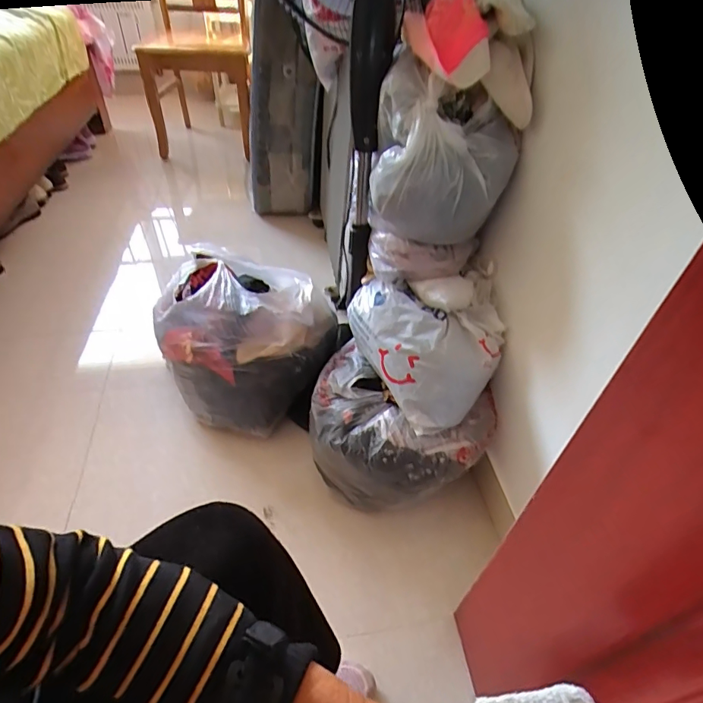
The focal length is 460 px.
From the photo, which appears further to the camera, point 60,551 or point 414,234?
point 414,234

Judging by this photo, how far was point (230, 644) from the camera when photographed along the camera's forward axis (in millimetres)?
290

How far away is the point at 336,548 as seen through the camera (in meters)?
0.86

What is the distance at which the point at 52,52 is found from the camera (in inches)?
57.09

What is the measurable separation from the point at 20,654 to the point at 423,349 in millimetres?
626

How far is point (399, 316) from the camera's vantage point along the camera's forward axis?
2.656 feet

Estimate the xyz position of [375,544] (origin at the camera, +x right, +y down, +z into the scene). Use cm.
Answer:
(4.5, 36.3, 87.2)

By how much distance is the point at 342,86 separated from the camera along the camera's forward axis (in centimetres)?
109.0

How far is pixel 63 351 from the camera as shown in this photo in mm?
1182

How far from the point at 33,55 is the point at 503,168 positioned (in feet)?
4.88

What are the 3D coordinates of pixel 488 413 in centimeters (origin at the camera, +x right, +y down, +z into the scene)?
(25.5, 11.5, 86.4)

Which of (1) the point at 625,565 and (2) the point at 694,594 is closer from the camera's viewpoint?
(2) the point at 694,594

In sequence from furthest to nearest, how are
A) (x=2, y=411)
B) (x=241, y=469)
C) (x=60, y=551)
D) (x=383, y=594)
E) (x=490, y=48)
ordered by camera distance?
(x=2, y=411), (x=241, y=469), (x=383, y=594), (x=490, y=48), (x=60, y=551)

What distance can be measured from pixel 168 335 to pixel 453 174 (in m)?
0.64

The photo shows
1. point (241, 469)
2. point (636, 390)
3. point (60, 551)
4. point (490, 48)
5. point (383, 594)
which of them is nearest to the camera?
point (60, 551)

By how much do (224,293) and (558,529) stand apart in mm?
693

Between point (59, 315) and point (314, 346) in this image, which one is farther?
point (59, 315)

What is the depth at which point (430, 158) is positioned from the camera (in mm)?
685

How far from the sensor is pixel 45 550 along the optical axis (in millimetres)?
284

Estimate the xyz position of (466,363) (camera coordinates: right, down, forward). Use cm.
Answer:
(19.1, 2.0, 77.4)

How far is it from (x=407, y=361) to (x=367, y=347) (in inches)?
3.62

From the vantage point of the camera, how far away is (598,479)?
15.26 inches

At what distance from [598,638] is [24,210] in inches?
69.67
